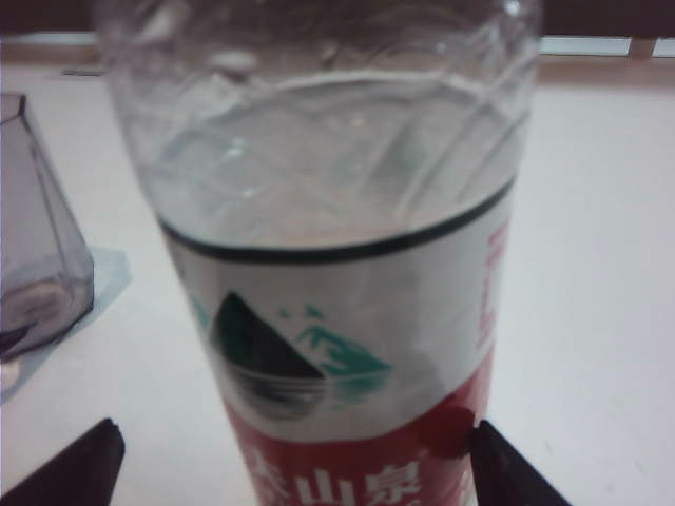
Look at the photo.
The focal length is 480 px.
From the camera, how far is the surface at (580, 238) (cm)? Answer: About 26.4 cm.
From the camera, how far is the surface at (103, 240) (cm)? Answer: About 30.4 cm.
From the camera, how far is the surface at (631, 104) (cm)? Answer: About 40.5 cm.
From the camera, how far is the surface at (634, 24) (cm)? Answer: About 47.1 cm.
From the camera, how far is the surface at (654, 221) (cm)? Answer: About 27.1 cm.
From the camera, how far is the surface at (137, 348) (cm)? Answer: About 22.6 cm.
